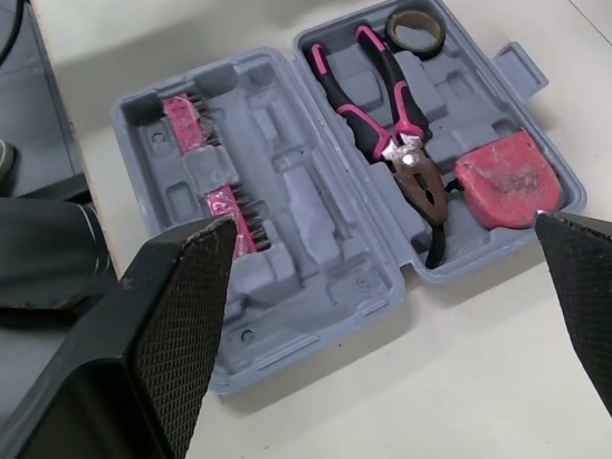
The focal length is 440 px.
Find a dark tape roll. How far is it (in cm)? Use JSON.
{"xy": [412, 18], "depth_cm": 32.8}
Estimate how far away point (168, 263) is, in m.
0.070
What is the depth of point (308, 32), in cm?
30.8
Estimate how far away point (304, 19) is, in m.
0.344
